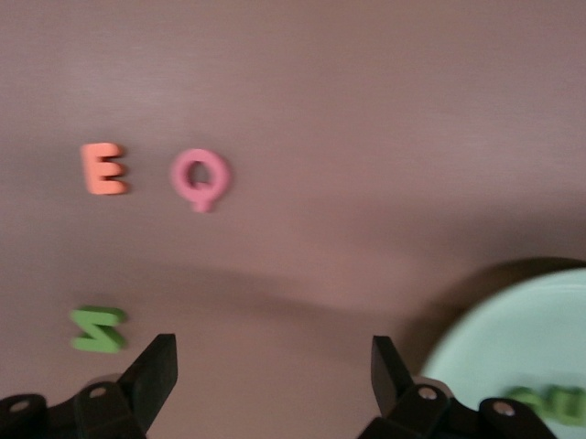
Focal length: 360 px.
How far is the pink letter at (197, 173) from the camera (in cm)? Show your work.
Physical size ≈ 3.5 cm
Edge pixels: (179, 155), (220, 196)
Size in the image = √((220 − 179)² + (196 − 155)²) = 58 px
Depth = focal length × physical size ÷ size in the image = 360 × 3.5 ÷ 58 = 21.7 cm
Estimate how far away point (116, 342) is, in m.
0.244
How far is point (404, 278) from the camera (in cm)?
23.1
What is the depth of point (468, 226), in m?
0.222
